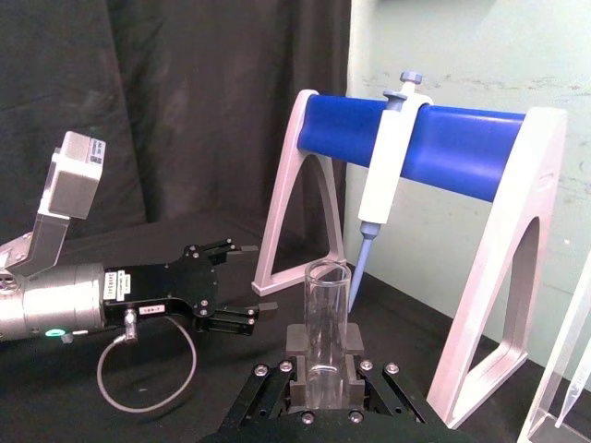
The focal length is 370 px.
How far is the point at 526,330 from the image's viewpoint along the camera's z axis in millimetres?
368

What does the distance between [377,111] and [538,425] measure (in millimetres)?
328

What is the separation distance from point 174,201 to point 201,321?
0.496 meters

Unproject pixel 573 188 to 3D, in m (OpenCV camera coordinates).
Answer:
(0.446, -0.054, 0.576)

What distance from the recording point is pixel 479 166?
0.290m

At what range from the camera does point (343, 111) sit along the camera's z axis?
40.6 cm

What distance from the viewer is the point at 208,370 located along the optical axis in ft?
1.270

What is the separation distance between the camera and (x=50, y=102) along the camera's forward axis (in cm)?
57.0

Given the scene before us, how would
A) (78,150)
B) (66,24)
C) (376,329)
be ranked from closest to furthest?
(78,150)
(376,329)
(66,24)

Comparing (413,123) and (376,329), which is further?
(376,329)

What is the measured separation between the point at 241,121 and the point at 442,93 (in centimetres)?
41.0

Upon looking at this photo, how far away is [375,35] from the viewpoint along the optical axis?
2.576 feet

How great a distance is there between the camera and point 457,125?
305mm

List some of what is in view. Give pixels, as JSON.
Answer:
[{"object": "test tube", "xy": [328, 309]}]

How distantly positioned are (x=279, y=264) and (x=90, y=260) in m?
0.312

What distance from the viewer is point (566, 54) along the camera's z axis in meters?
0.544

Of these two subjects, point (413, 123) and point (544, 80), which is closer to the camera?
point (413, 123)

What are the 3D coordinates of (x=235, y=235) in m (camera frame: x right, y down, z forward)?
(-0.113, 0.026, 0.690)
